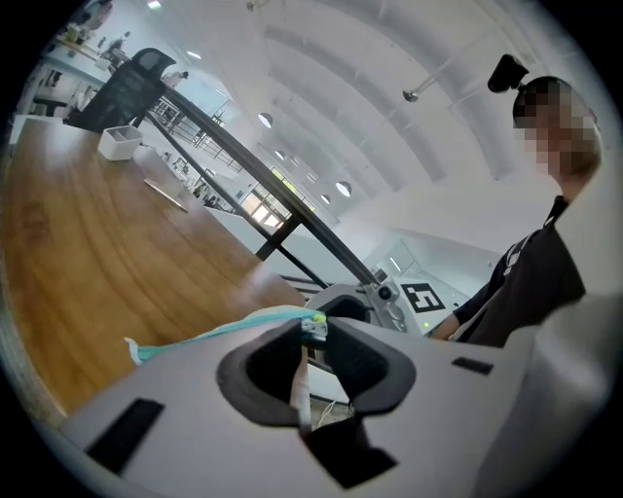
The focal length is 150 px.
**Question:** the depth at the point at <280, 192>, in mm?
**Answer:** From the lens, the point at <280, 192> is about 610mm away.

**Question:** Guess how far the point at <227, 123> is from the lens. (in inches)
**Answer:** The z-distance from the camera to the point at <227, 123> is 156.0in.

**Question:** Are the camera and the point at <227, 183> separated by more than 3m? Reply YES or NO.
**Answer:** YES.

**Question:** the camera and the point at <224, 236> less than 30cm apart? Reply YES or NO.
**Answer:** NO.

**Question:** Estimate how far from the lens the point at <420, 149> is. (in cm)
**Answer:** The camera is separated from the point at <420, 149> by 229.4cm.

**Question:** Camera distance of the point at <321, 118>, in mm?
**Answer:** Along the camera's viewing axis, the point at <321, 118> is 3546mm out.

